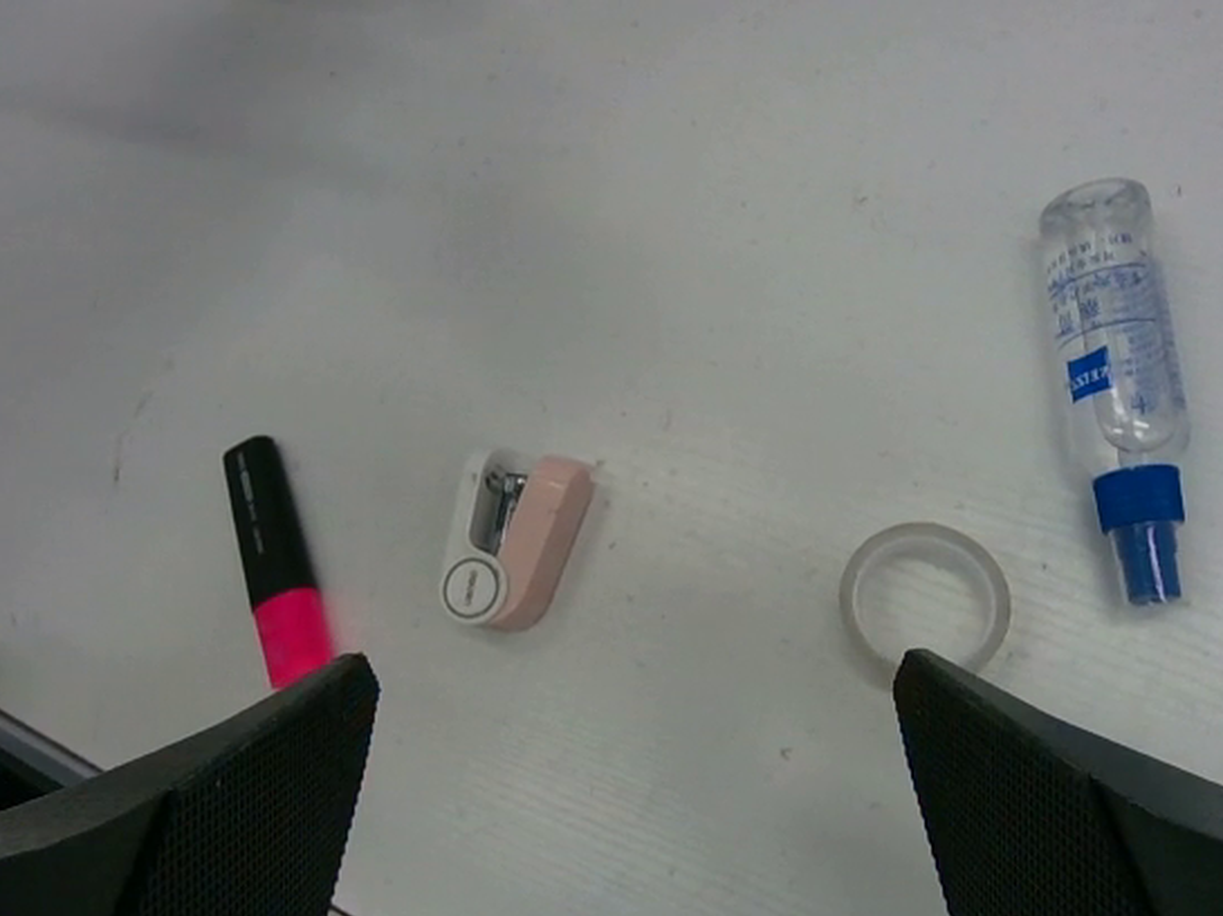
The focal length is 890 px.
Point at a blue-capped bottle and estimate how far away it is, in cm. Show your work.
Location: (1116, 371)
Edge pixels: (1086, 183), (1158, 604)
Span in pixels = √((1158 − 1086)² + (604 − 183)²) = 427 px
Physical span ≈ 13.1 cm
Depth = focal length × physical span ÷ span in pixels = 890 × 13.1 ÷ 427 = 27.3 cm
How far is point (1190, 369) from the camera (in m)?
0.276
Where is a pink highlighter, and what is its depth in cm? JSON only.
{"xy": [277, 566], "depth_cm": 34.0}
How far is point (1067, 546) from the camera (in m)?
0.276
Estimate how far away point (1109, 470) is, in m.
0.257
